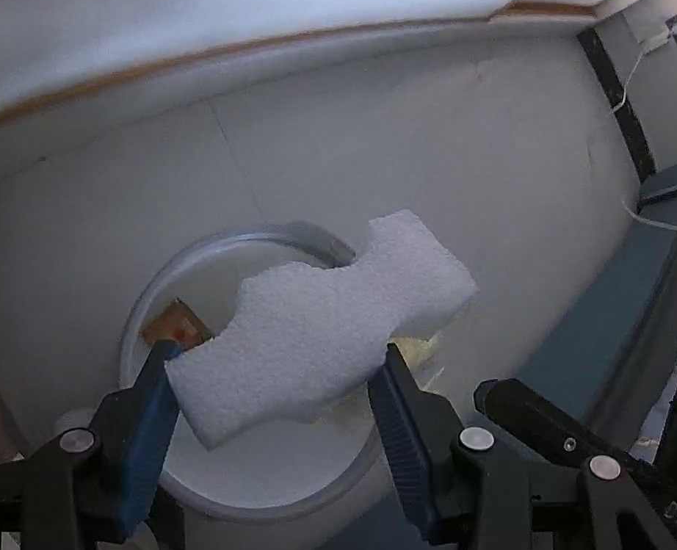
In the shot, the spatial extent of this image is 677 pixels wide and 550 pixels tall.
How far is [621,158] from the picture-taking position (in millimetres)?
1133

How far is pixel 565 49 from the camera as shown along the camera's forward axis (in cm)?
106.7

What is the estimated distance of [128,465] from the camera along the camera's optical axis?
6.6 centimetres

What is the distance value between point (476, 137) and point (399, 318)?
740 mm

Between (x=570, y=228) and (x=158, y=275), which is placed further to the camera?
(x=570, y=228)

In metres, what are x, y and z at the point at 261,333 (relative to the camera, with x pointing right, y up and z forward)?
(-0.016, -0.013, 0.097)

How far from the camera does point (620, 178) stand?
110.0 centimetres

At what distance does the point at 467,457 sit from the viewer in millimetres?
74

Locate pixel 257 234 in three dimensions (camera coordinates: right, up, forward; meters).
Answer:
(-0.054, 0.027, 0.300)

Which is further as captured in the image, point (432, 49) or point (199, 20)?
point (432, 49)

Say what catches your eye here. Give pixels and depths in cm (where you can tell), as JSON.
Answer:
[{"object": "cable", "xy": [627, 87]}, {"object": "round white trash bin", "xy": [158, 287], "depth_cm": 25.5}, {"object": "brown scrap", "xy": [177, 322], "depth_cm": 41.6}]

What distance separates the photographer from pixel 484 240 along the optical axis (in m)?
0.732

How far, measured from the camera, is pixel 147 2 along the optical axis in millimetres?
264

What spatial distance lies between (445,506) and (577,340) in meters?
0.696

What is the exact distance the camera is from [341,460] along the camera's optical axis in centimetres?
30.6

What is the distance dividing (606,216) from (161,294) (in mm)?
1095

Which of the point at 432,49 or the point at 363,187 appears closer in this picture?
the point at 363,187

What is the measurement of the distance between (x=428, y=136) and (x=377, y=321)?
25.68 inches
